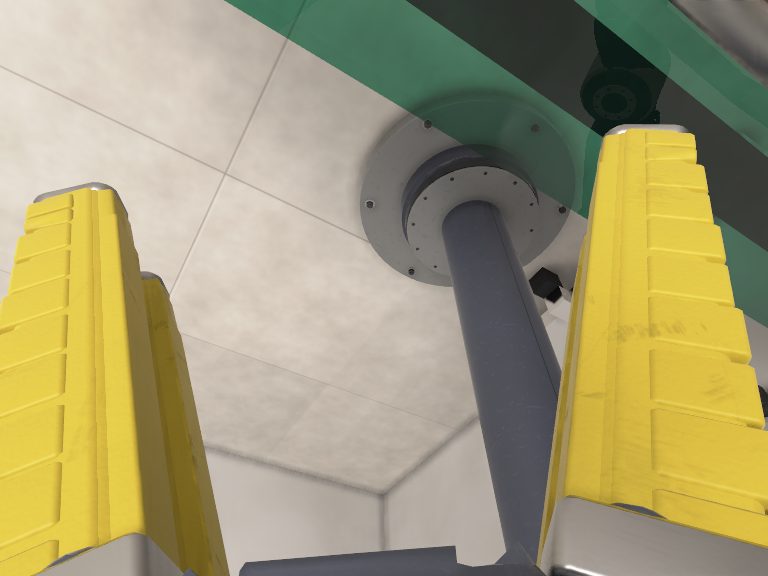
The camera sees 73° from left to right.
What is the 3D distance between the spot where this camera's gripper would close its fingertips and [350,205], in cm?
121.6

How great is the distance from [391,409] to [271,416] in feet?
1.476

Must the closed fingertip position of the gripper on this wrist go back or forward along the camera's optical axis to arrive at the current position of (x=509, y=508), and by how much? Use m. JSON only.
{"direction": "forward", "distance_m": 0.535}

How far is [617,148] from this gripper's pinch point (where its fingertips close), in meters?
0.067

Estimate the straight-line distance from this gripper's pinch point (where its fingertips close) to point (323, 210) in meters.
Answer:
1.228

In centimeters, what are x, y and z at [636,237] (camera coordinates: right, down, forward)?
(4.6, -0.9, 9.4)

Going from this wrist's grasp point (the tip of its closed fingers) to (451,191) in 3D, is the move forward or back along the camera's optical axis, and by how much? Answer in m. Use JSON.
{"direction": "forward", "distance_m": 1.019}

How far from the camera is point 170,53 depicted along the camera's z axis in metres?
1.086

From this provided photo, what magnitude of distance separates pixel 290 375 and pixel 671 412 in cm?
177.4

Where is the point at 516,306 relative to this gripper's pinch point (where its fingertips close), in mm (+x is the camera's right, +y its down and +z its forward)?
(240, 51, 767)

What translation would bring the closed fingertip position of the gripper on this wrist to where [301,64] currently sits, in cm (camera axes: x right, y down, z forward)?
(-17.2, -46.2, 96.3)

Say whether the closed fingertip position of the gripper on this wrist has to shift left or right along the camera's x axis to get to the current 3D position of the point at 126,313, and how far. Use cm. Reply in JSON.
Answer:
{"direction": "left", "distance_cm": 4.2}

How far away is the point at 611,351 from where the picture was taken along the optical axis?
0.076 m

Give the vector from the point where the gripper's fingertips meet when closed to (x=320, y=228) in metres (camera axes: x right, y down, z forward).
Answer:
(-0.165, -0.141, 1.241)

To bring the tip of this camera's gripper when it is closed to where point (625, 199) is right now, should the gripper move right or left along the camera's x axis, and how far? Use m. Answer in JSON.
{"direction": "right", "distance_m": 0.054}

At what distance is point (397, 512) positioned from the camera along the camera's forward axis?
7.170ft

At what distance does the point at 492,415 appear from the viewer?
78.3 centimetres

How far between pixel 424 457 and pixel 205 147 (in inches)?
59.55

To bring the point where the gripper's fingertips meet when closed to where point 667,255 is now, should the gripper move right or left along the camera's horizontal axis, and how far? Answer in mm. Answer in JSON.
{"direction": "right", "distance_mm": 55}

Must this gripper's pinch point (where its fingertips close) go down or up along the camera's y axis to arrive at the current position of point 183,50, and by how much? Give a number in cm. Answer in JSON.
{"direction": "up", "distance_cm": 48.0}
